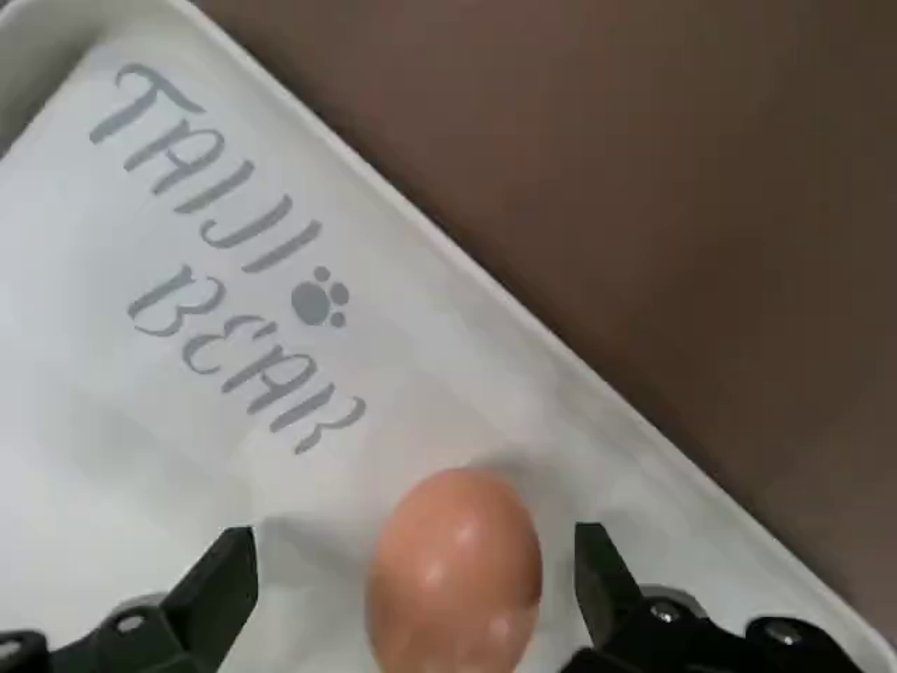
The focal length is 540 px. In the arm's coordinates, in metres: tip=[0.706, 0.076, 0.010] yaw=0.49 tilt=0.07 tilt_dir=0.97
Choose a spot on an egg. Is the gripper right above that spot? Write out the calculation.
Egg: at (454, 561)
Spot straight below the gripper: (420, 529)
Gap right in the image ≈ 0.008 m
Gap up in the image ≈ 0.006 m, after correcting for the viewing angle (in raw pixels, the point is below the landing spot)
Image right, in the arm's axes = (cos(yaw), sin(yaw)) = (cos(0.49), sin(0.49)) = (0.882, 0.471)
Image up, in the arm's axes = (-sin(yaw), cos(yaw)) = (-0.471, 0.882)
Move = gap right * image right + gap up * image up = 0.008 * (0.882, 0.471) + 0.006 * (-0.471, 0.882) = (0.004, 0.009) m
Goal = tip + move = (0.706, 0.076) + (0.004, 0.009) = (0.710, 0.085) m
Length of the move = sqrt(0.004^2 + 0.009^2) = 0.010 m
Lined up (within 0.02 m)? 0.010 < 0.02, so yes
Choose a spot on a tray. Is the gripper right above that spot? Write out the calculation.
Tray: at (212, 419)
Spot straight below the gripper: (420, 529)
Gap right in the image ≈ -0.057 m
Gap up in the image ≈ 0.034 m
Image right, in the arm's axes = (cos(yaw), sin(yaw)) = (cos(0.49), sin(0.49)) = (0.882, 0.471)
Image up, in the arm's axes = (-sin(yaw), cos(yaw)) = (-0.471, 0.882)
Move = gap right * image right + gap up * image up = -0.057 * (0.882, 0.471) + 0.034 * (-0.471, 0.882) = (-0.066, 0.003) m
Goal = tip + move = (0.706, 0.076) + (-0.066, 0.003) = (0.640, 0.079) m
Length of the move = sqrt((-0.066)^2 + 0.003^2) = 0.066 m
Lined up (within 0.02 m)? 0.066 >= 0.02, so no
